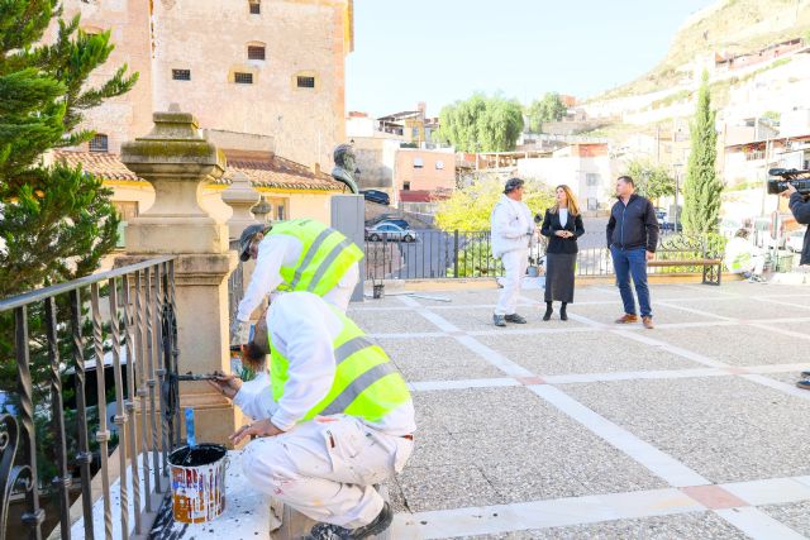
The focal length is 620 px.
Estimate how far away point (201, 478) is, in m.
2.316
